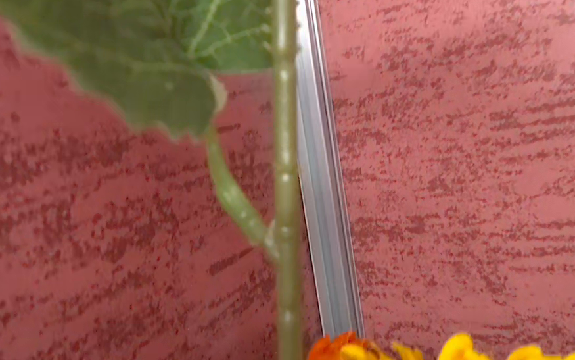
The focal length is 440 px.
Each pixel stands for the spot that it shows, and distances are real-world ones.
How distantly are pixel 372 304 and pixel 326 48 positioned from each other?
0.236 metres

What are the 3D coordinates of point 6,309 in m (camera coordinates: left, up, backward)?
(0.115, -0.049, -0.182)

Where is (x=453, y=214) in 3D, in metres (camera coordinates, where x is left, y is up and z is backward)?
(-0.144, -0.028, -0.384)

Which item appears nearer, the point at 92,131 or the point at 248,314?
the point at 92,131

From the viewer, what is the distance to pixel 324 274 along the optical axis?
0.418m

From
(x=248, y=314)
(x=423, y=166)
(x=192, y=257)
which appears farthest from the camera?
(x=423, y=166)

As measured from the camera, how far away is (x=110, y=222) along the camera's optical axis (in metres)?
0.229

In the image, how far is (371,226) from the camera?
0.423m

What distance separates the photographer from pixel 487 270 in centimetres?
37.9

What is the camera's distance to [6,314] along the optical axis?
181 millimetres

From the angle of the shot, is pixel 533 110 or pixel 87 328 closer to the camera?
pixel 87 328

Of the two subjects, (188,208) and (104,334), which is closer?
(104,334)

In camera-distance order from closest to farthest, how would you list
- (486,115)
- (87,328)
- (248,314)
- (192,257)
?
(87,328) → (192,257) → (248,314) → (486,115)

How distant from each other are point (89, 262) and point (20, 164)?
54 mm

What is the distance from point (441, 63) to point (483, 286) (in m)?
0.183

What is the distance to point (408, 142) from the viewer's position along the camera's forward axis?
1.281ft

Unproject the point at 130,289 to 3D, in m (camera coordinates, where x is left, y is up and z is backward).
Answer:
(0.083, -0.054, -0.236)

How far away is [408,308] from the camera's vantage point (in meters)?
0.421

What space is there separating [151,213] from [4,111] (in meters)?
0.091

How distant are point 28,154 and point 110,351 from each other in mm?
98

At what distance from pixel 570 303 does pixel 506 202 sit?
8.9 cm

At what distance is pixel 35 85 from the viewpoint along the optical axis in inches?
7.84

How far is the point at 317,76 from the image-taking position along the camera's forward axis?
16.04 inches
